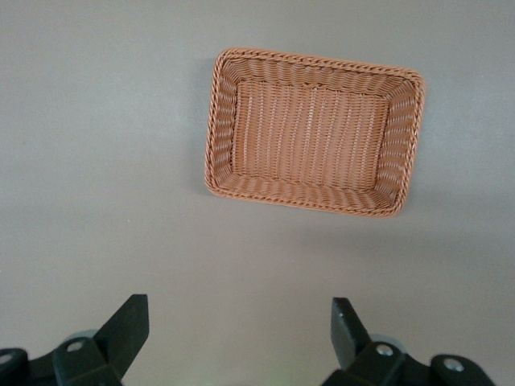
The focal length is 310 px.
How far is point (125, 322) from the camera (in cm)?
12.6
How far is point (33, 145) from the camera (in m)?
0.596
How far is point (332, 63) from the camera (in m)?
0.493
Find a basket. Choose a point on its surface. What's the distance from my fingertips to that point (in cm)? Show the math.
Where the fingertips would meet: at (240, 314), depth ≈ 16.4 cm
Basket: at (310, 132), depth ≈ 57.2 cm
Ahead = object depth − fingertip depth = 57.2 − 16.4 = 40.8 cm
Right of the fingertips ≈ 10.2 cm
Down from the fingertips ≈ -18.0 cm
Distance = √(ahead² + right² + down²) = √(40.8² + 10.2² + (-18.0)²) = 45.7 cm
